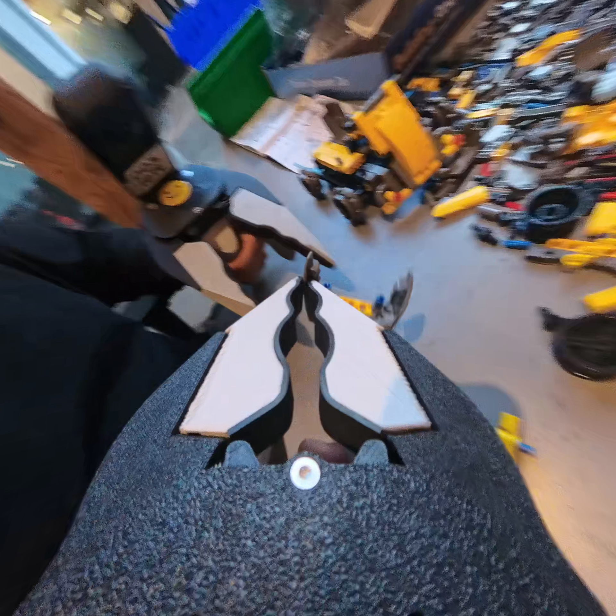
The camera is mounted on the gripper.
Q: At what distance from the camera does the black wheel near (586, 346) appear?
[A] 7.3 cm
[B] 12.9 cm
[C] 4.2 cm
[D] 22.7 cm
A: [B]
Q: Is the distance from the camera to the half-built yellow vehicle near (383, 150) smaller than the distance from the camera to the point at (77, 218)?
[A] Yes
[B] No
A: [A]
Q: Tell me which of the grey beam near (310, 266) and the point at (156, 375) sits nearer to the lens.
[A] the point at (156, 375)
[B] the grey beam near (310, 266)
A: [B]
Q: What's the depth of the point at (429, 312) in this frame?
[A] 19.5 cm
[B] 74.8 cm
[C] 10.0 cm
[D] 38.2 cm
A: [A]
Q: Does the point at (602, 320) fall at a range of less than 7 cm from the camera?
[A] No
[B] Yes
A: [A]
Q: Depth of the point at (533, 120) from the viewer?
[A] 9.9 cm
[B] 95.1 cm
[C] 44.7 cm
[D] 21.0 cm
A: [D]
